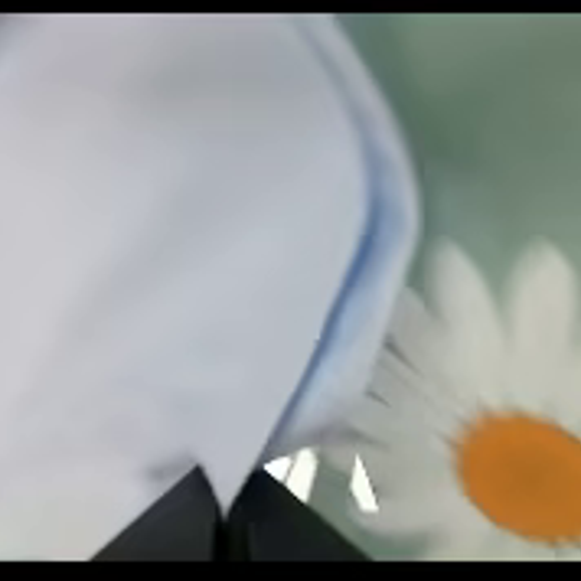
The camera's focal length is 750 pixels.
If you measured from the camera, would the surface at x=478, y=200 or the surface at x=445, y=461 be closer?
The surface at x=478, y=200 is nearer.
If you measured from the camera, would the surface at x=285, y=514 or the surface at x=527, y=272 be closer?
The surface at x=285, y=514 is nearer.
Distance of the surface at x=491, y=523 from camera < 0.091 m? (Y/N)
N
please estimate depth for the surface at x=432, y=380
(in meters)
Estimated at 0.201 m.
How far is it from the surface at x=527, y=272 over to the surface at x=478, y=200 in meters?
That's roughly 0.020 m.
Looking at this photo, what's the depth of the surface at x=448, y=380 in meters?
I'd say 0.199 m.
